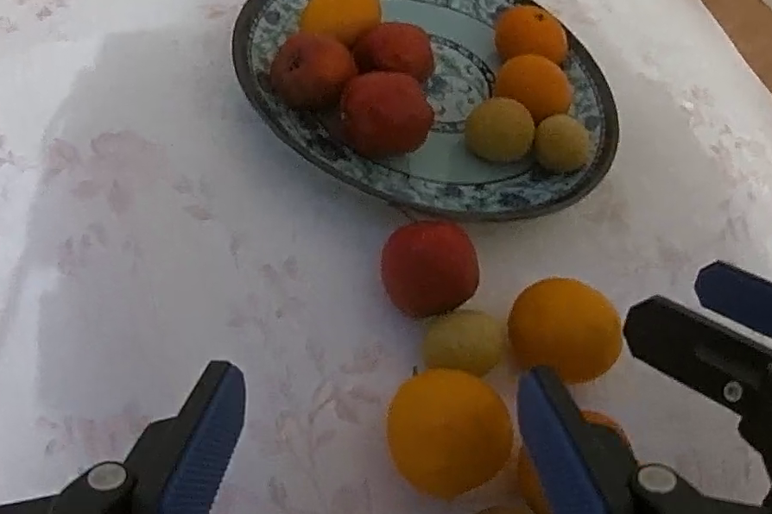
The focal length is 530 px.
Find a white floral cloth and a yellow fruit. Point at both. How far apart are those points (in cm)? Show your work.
White floral cloth: pixel (47, 209), depth: about 16.4 cm
Yellow fruit: pixel (450, 435), depth: about 12.9 cm
Offset in the image plane: about 15.1 cm
Depth offset = 16.4 - 12.9 = 3.5 cm
Straight-line distance = sqrt(offset in the image plane^2 + depth offset^2) = sqrt(15.1^2 + 3.5^2) = 15.5 cm
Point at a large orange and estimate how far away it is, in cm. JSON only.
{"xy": [531, 80], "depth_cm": 20.8}
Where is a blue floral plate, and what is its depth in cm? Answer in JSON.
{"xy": [454, 3], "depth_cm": 26.7}
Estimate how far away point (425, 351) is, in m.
0.155
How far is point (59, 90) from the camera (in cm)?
19.4
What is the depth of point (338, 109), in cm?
19.6
